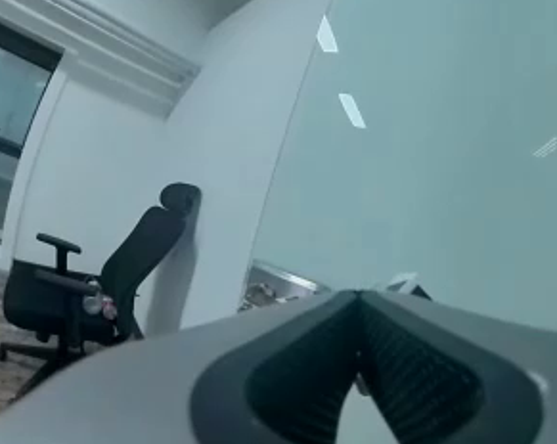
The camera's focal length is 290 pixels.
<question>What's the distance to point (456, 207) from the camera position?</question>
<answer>About 328 mm</answer>
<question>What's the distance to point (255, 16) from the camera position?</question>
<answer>About 1571 mm</answer>
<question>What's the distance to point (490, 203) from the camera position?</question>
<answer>About 300 mm</answer>
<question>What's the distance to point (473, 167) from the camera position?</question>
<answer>About 315 mm</answer>
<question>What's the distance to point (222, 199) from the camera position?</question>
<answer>About 1305 mm</answer>
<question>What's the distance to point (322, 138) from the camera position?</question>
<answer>About 466 mm</answer>
